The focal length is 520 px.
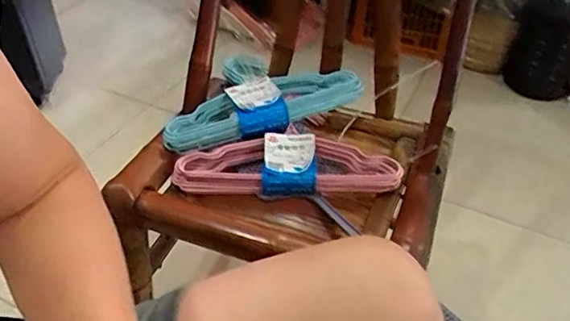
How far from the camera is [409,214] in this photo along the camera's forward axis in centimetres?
68.1

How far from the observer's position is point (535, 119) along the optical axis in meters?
1.310

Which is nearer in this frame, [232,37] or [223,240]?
[223,240]

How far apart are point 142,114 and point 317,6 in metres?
0.646

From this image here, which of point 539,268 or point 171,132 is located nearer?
point 171,132

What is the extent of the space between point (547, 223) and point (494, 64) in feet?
2.068

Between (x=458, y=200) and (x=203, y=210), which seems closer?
(x=203, y=210)

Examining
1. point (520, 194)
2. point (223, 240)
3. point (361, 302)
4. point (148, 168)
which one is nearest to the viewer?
point (361, 302)

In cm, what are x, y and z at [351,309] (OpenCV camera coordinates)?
(5.2, 11.6, 40.5)

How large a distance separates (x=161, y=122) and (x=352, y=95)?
70.3cm

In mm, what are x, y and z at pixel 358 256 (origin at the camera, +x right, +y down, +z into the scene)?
(62, 80, 437)

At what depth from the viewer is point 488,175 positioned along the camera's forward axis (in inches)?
45.35

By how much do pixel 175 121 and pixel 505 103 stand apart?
3.334ft

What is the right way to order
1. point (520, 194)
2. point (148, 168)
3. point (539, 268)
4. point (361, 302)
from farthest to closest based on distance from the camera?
point (520, 194) > point (539, 268) > point (148, 168) > point (361, 302)

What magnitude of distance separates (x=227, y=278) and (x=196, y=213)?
8.57 inches

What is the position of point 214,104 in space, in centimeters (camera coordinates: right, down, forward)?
(-10.2, -8.1, 75.4)

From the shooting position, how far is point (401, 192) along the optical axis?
0.692m

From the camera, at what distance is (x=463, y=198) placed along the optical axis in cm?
113.0

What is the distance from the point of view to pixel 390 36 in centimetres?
74.6

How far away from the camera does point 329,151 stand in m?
0.715

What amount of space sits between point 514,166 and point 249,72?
69.3 cm

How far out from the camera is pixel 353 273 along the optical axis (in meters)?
0.426

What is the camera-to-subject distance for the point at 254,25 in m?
1.544
